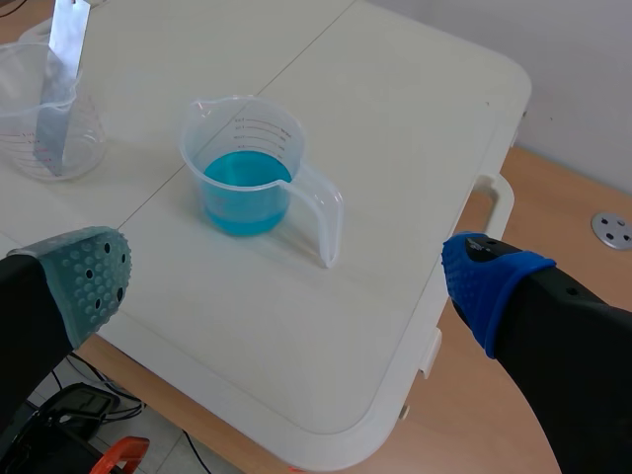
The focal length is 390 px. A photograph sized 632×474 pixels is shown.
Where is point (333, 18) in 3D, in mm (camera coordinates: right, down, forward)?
(15, -289, 513)

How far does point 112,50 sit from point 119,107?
3.76 inches

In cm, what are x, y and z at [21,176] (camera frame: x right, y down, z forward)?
(-27.4, -5.3, 34.7)

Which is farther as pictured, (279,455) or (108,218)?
(108,218)

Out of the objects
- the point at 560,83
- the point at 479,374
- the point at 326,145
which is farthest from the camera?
the point at 560,83

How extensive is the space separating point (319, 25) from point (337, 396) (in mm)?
452

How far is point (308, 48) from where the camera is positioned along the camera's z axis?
18.73 inches

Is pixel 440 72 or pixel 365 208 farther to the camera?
pixel 440 72

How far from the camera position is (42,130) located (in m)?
0.288

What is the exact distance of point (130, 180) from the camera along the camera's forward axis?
1.161 ft

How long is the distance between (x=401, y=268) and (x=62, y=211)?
29.7 cm

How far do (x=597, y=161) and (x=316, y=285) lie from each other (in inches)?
25.48

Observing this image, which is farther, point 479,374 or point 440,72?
point 479,374

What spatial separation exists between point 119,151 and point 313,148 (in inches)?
7.41

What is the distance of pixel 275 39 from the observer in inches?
18.92

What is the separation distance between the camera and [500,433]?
480 millimetres

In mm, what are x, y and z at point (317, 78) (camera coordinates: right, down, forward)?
(-5, -182, 449)

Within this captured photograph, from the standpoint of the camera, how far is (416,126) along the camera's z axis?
0.423m

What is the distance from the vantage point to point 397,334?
302 millimetres

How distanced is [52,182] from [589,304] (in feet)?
1.335

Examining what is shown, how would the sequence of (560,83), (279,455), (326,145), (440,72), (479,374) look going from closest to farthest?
(279,455) → (326,145) → (440,72) → (479,374) → (560,83)

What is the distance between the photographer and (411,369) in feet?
0.945

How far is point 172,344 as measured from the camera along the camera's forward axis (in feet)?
0.932
